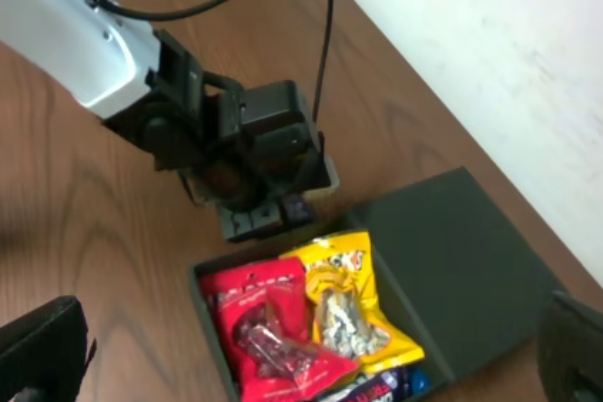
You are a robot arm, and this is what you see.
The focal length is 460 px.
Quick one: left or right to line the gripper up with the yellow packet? right
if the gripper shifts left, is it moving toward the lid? no
